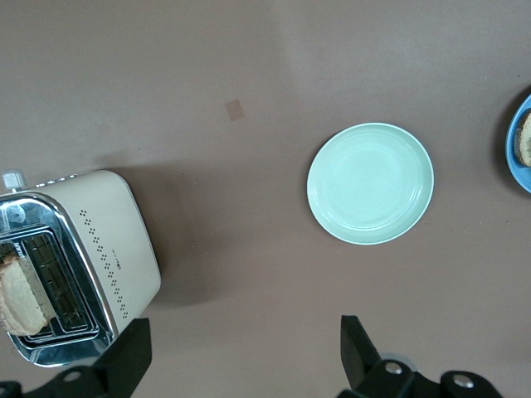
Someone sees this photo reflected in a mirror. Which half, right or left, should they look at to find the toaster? Right.
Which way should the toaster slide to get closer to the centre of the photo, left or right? Right.
